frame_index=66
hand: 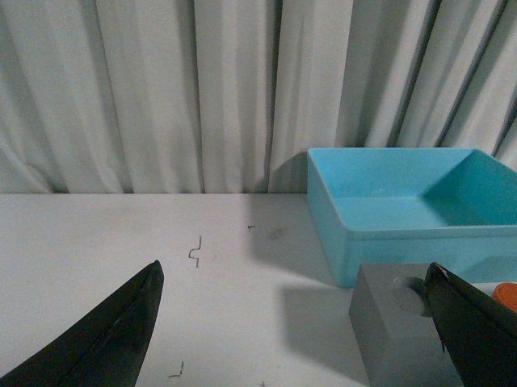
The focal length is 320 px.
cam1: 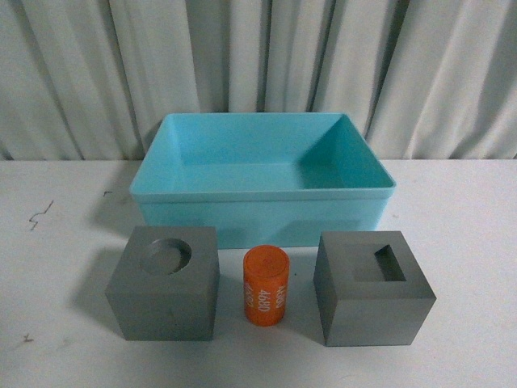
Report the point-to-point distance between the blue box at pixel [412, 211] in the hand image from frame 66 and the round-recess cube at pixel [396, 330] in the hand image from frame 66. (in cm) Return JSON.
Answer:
{"value_cm": 35.6}
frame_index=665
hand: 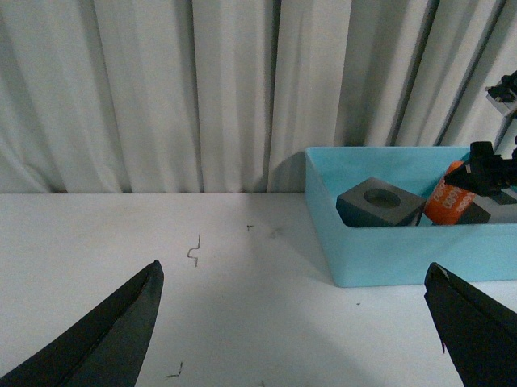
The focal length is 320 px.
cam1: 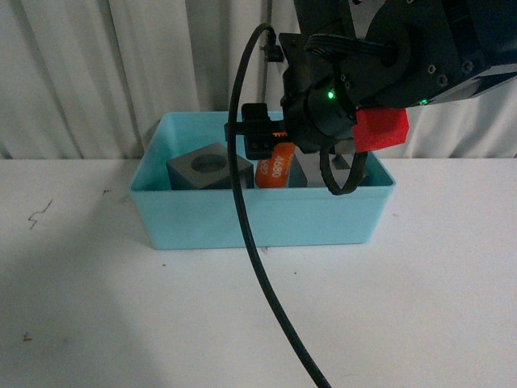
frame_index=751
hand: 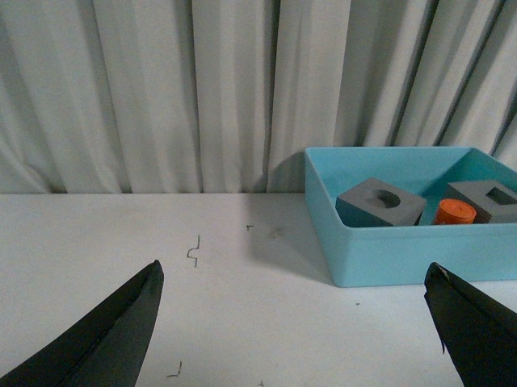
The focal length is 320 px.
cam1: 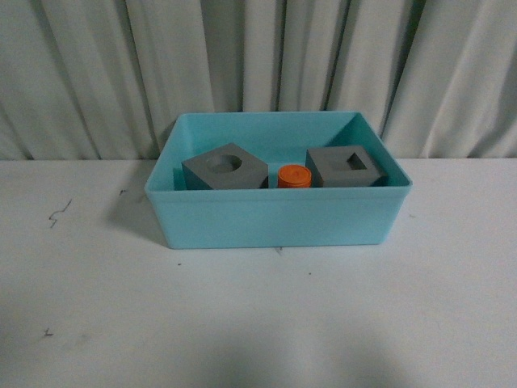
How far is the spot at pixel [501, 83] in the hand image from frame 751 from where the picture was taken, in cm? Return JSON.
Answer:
{"value_cm": 51.7}
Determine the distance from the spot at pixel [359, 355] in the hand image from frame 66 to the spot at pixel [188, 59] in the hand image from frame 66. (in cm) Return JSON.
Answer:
{"value_cm": 45.2}
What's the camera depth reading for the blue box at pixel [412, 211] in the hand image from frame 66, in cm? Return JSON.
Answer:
{"value_cm": 57.7}
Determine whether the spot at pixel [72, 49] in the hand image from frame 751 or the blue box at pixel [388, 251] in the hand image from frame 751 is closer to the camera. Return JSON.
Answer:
{"value": "blue box at pixel [388, 251] in the hand image from frame 751"}
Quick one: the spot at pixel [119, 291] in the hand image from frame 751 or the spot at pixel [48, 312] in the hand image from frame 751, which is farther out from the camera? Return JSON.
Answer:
{"value": "spot at pixel [48, 312] in the hand image from frame 751"}
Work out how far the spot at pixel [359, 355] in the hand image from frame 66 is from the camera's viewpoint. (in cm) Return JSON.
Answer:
{"value_cm": 34.0}
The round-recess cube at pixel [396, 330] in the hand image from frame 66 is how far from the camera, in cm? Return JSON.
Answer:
{"value_cm": 27.2}
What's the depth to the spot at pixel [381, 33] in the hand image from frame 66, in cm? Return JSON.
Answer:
{"value_cm": 47.9}
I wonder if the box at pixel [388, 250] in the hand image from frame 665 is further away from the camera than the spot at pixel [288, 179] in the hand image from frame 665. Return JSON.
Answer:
{"value": false}
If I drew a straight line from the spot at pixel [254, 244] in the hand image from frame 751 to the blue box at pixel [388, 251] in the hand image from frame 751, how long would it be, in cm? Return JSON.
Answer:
{"value_cm": 19.7}
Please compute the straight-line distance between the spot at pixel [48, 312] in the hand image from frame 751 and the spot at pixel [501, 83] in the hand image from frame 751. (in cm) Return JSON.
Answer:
{"value_cm": 73.4}
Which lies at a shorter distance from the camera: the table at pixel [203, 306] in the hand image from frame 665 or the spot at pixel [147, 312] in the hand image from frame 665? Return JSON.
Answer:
{"value": "spot at pixel [147, 312] in the hand image from frame 665"}
